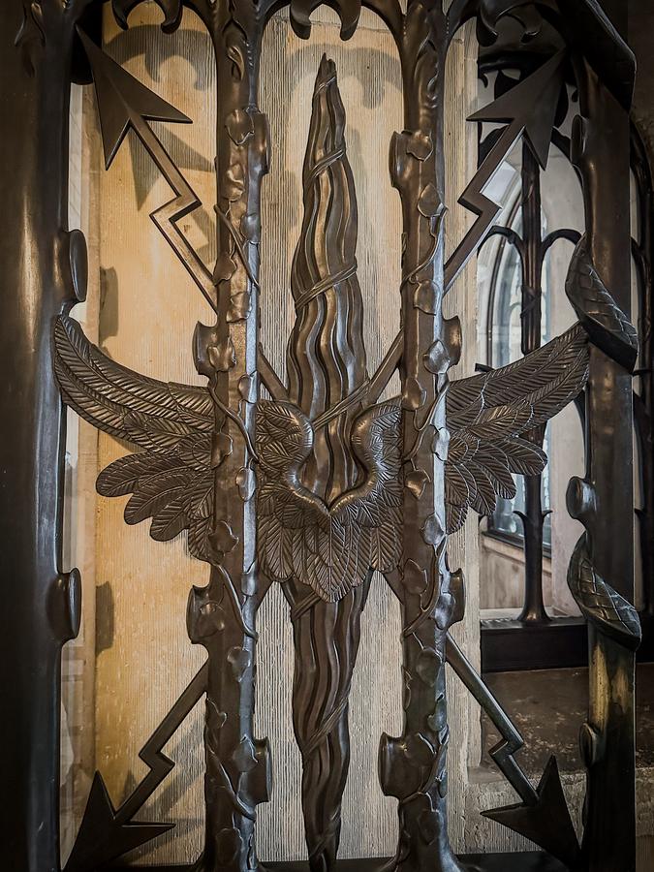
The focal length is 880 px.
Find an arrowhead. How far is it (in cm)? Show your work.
Position in the image: (122, 100)
Endpoints: (78, 31), (137, 122)
Span in pixels = sqrt((137 - 78)**2 + (122 - 31)**2) = 108 px
Real span ~ 12.1 cm
Distance from the camera = focal length * real span / span in pixels = 880 * 12.1 / 108 = 98.6 cm
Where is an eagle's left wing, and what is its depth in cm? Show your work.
Position in the image: (507, 423)
Endpoints: (447, 528), (578, 325)
Span in pixels = sqrt((578 - 447)**2 + (528 - 325)**2) = 242 px
Real span ~ 27.9 cm
Distance from the camera = focal length * real span / span in pixels = 880 * 27.9 / 242 = 101.5 cm
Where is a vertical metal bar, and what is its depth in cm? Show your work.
Position in the image: (234, 451)
Endpoints: (229, 869), (234, 3)
Span in pixels = sqrt((234 - 229)**2 + (869 - 3)**2) = 866 px
Real span ~ 93.3 cm
Distance from the camera = focal length * real span / span in pixels = 880 * 93.3 / 866 = 94.8 cm
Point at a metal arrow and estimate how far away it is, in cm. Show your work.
Position in the image: (519, 121)
Endpoints: (374, 400), (560, 51)
Span in pixels = sqrt((560 - 374)**2 + (400 - 51)**2) = 395 px
Real span ~ 45.5 cm
Distance from the camera = focal length * real span / span in pixels = 880 * 45.5 / 395 = 101.4 cm
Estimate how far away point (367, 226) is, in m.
1.122
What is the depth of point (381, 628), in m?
1.118
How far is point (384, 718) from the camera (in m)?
1.114
